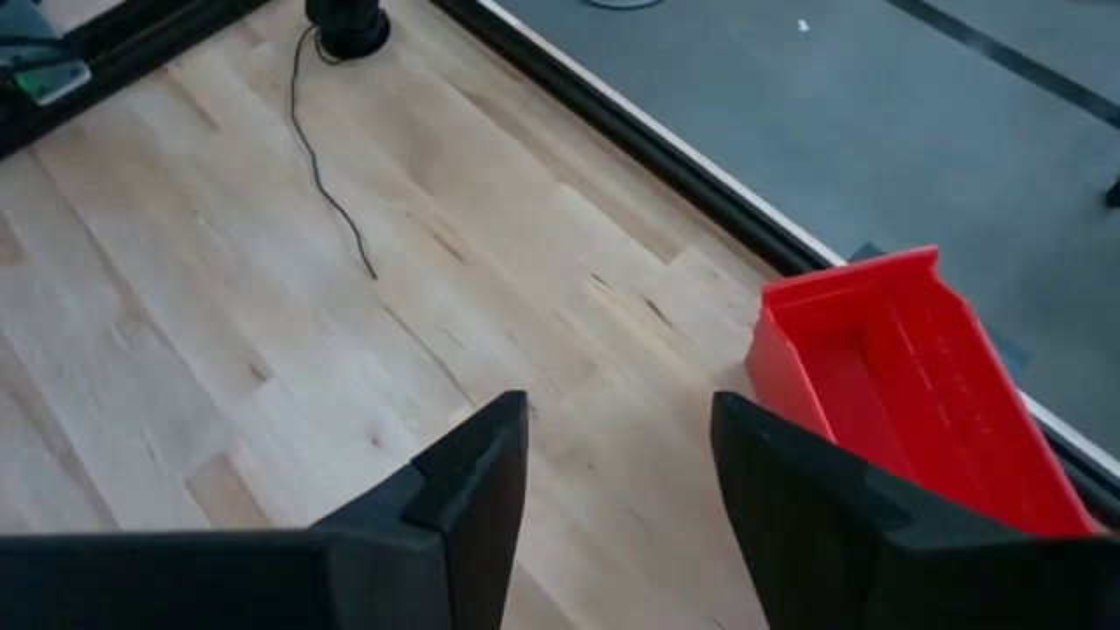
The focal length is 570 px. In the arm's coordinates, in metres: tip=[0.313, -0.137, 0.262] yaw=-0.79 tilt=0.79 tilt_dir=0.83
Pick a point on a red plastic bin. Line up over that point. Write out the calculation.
Red plastic bin: at (919, 394)
Where the gripper would land: (609, 523)
Offset right in the image ~ 0.186 m
Offset up in the image ~ 0.069 m
Image right, in the arm's axes = (cos(yaw), sin(yaw)) = (cos(-0.79), sin(-0.79)) = (0.704, -0.710)
Image up, in the arm's axes = (-sin(yaw), cos(yaw)) = (0.710, 0.704)
Move = offset right * image right + offset up * image up = 0.186 * (0.704, -0.710) + 0.069 * (0.710, 0.704) = (0.180, -0.083) m
New position = tip + move = (0.313, -0.137) + (0.180, -0.083) = (0.493, -0.220) m
Length of the move = sqrt(0.180**2 + (-0.083)**2) = 0.198 m
Already lined up (within 0.02 m)? 0.198 >= 0.02, so no
